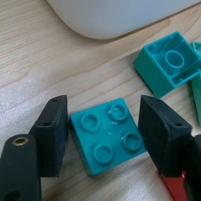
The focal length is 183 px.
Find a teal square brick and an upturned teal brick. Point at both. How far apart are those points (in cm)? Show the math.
Teal square brick: pixel (107, 135), depth ≈ 10.4 cm
Upturned teal brick: pixel (169, 62), depth ≈ 12.1 cm
Gap in the image plane ≈ 6.2 cm
Depth gap = 12.1 − 10.4 = 1.7 cm
Straight-line distance = √(gap in the image plane² + depth gap²) = √(6.2² + 1.7²) = 6.4 cm
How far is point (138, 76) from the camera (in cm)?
13.1
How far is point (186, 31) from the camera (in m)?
0.156
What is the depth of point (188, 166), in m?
0.067
